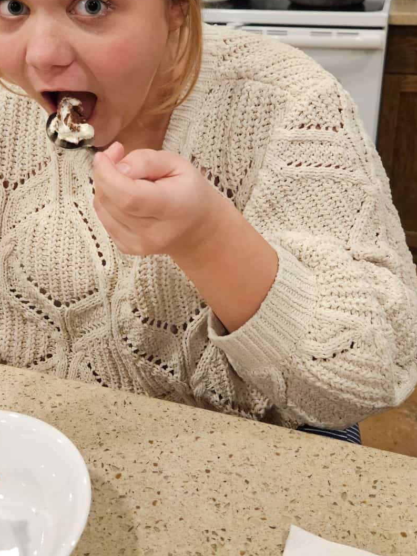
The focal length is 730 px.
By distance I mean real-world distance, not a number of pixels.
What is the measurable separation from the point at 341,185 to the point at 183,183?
0.29 meters

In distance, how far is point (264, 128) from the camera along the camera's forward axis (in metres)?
0.91

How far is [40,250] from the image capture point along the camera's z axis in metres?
0.94

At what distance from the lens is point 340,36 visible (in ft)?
7.25

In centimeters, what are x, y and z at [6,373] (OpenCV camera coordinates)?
(-22, 10, 80)

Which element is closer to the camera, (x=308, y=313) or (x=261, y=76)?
(x=308, y=313)

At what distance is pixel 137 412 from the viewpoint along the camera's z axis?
2.44 ft

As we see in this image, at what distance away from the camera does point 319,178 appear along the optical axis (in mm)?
852

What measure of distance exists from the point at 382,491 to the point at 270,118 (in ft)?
1.49

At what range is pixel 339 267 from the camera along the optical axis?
0.77 metres

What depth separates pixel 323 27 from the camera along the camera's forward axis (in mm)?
2249

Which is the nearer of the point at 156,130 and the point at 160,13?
the point at 160,13

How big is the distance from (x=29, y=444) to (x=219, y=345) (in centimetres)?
22

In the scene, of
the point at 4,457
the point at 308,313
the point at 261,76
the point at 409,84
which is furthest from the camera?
the point at 409,84

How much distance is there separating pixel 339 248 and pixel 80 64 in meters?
0.34

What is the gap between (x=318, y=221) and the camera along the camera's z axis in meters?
0.84

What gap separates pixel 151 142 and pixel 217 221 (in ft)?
1.09

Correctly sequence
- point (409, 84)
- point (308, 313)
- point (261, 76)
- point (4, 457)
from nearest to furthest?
point (4, 457) < point (308, 313) < point (261, 76) < point (409, 84)

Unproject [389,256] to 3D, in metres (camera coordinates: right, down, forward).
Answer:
(0.20, -0.03, 0.83)

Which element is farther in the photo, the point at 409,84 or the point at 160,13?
the point at 409,84

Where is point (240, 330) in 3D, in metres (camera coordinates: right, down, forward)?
(0.03, 0.05, 0.72)

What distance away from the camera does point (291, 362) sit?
2.44 ft

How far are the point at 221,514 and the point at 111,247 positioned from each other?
40 centimetres
